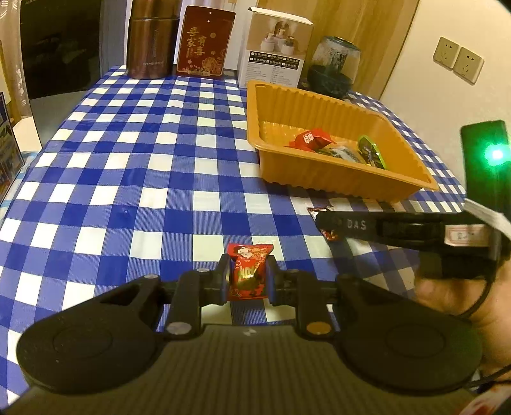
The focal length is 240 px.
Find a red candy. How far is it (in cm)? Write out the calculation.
Pixel: (248, 271)
Endpoints: (250, 244), (251, 299)
Span in pixels = √((251 - 250)² + (299 - 244)²) = 55 px
Actual span ≈ 3.6 cm
Depth = focal length × actual span / span in pixels = 240 × 3.6 / 55 = 15.7 cm
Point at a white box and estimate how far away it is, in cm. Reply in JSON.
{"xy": [276, 48], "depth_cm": 42.6}
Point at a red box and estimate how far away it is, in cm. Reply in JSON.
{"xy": [204, 41], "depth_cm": 42.2}
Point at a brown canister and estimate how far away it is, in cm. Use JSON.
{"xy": [152, 45], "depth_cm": 38.6}
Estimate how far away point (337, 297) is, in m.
0.09
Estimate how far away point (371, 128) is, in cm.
39.8
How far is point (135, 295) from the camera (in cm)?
7.8
